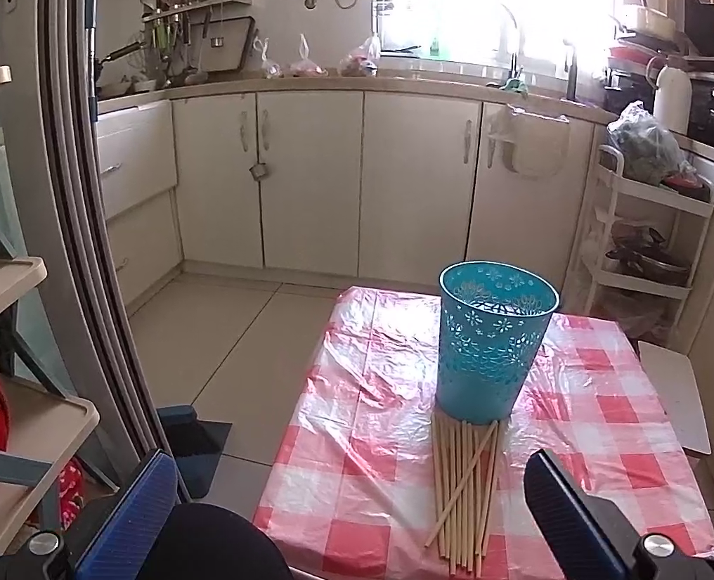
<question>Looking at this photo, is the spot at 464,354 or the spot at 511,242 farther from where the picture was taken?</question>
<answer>The spot at 511,242</answer>
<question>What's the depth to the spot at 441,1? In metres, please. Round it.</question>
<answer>About 1.57 m</answer>
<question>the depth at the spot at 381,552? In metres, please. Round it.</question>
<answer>About 0.32 m</answer>
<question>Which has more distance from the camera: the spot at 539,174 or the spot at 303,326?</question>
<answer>The spot at 303,326</answer>
